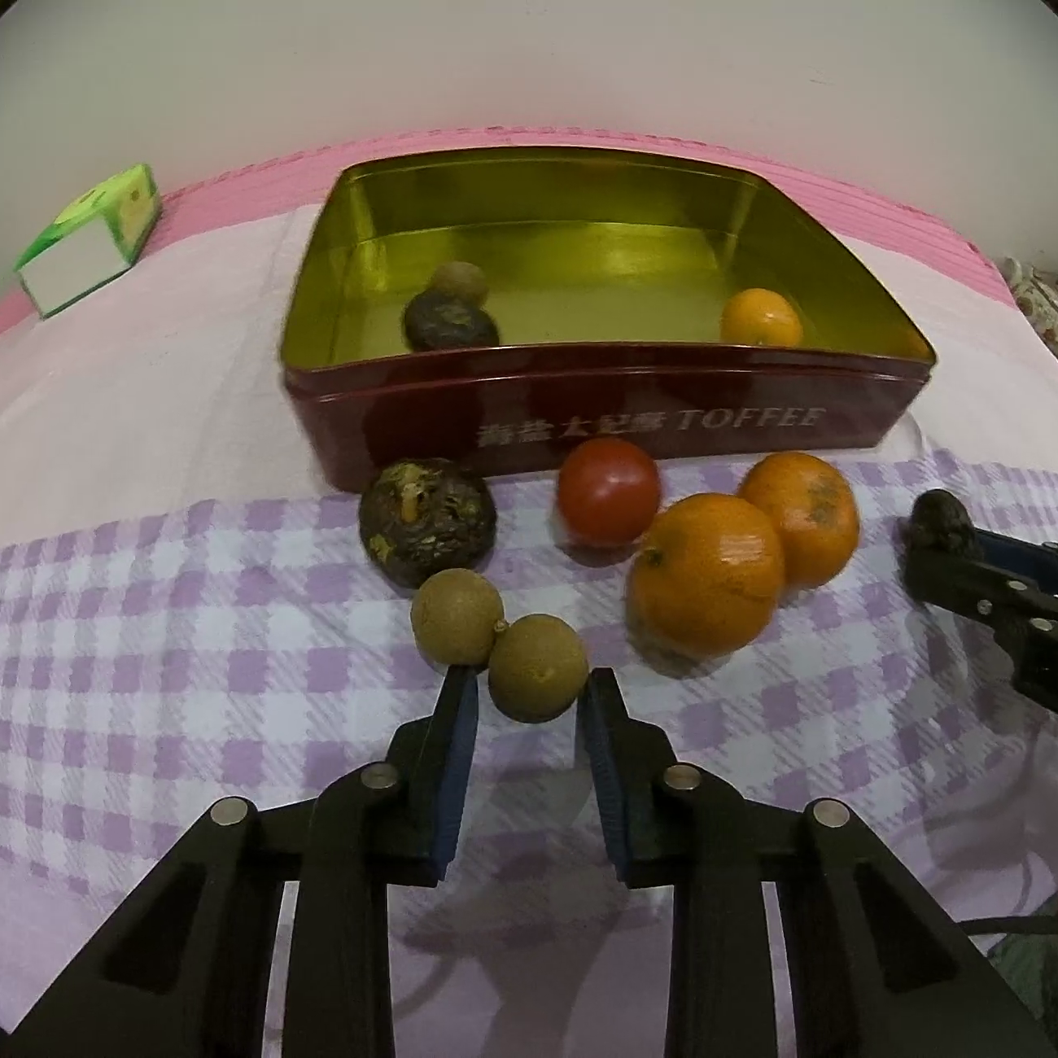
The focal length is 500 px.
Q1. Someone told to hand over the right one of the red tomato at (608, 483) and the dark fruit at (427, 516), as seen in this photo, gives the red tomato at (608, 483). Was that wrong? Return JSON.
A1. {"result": "no"}

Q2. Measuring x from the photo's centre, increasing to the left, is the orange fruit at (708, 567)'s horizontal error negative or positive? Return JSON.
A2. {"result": "negative"}

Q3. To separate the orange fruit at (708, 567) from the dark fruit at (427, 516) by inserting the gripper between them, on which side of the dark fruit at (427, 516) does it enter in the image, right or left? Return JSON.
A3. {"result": "right"}

